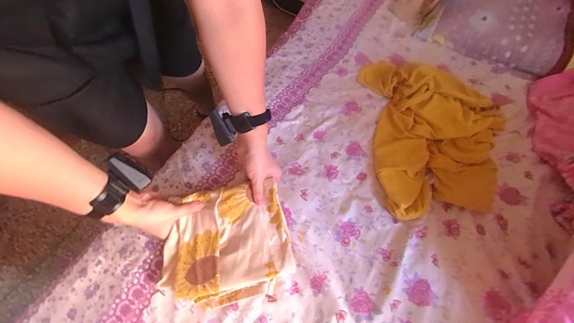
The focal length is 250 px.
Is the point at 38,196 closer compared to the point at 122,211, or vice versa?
the point at 38,196

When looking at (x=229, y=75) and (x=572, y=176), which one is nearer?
(x=229, y=75)

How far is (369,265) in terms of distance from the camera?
1.691 feet

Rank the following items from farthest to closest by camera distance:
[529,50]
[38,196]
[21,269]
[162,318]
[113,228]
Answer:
[21,269] > [529,50] > [113,228] > [162,318] > [38,196]

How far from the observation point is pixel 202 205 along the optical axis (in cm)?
50.7

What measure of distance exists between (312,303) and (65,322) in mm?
450

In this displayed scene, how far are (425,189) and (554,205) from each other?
307 mm

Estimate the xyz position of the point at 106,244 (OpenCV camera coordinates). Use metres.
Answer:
(-0.371, 0.172, 0.521)

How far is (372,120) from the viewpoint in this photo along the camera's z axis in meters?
0.683

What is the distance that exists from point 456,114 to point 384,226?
0.358 meters

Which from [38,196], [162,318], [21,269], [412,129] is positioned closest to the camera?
[38,196]

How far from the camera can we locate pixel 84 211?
0.380 metres

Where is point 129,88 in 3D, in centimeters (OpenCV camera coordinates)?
(-36.4, -16.9, 58.5)

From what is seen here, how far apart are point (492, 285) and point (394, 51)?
696 millimetres

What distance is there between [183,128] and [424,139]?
1.182 metres

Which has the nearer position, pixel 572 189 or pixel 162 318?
pixel 162 318

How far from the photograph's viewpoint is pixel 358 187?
59.5 centimetres

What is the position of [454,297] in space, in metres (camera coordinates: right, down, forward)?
(0.324, 0.263, 0.489)

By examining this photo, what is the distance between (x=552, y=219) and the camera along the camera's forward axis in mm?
579

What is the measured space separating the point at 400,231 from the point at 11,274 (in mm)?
1467

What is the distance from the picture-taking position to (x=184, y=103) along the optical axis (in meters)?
1.391

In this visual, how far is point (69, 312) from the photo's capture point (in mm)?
465

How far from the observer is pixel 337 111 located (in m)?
0.692
